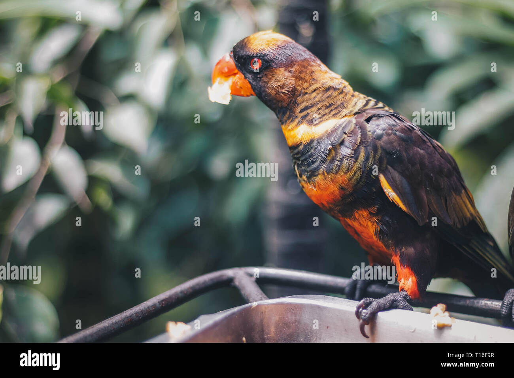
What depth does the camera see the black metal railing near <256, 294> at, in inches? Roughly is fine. 12 in
